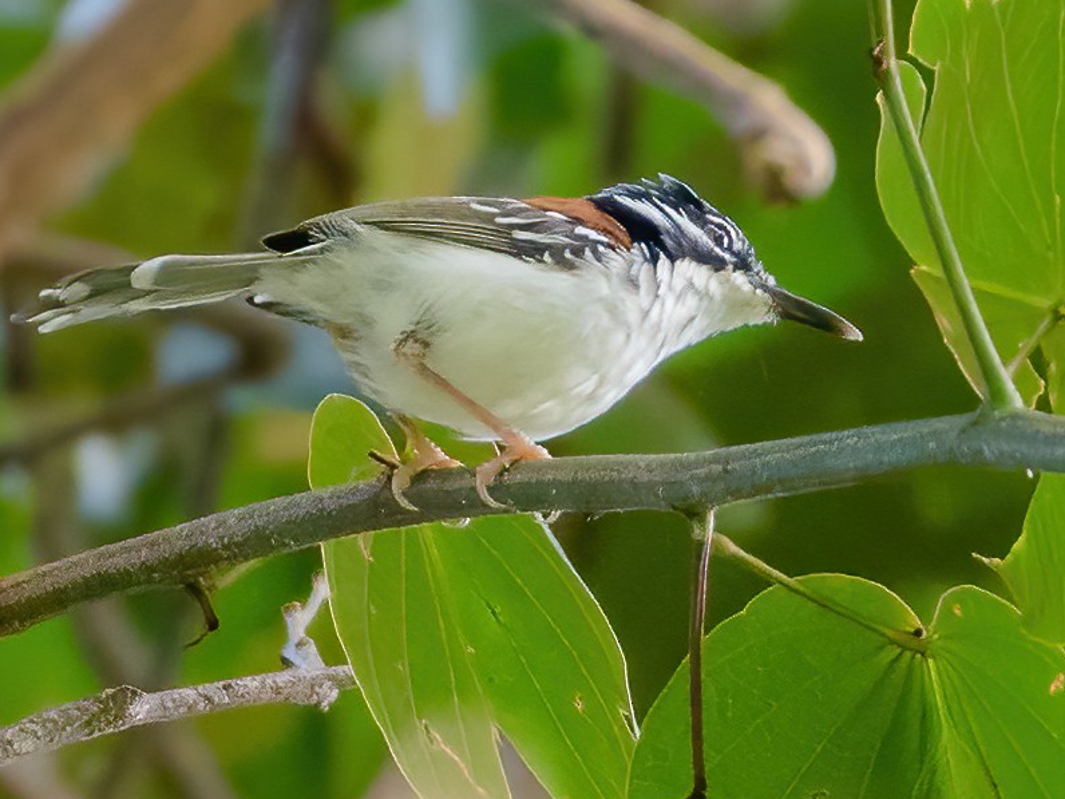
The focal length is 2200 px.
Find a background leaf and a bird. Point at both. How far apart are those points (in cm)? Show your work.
Background leaf: at (1018, 127), depth ~ 28.2 cm
Bird: at (479, 303), depth ~ 30.4 cm
Gap in the image plane ~ 7.5 cm
Depth gap = 30.4 - 28.2 = 2.2 cm
Total distance = sqrt(gap in the image plane**2 + depth gap**2) = sqrt(7.5**2 + 2.2**2) = 7.8 cm
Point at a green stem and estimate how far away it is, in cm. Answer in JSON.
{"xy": [921, 165], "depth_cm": 24.4}
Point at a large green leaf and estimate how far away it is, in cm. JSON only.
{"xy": [474, 657], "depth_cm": 31.1}
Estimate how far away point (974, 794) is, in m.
0.285
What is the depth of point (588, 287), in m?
0.307
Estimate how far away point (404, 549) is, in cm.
30.9
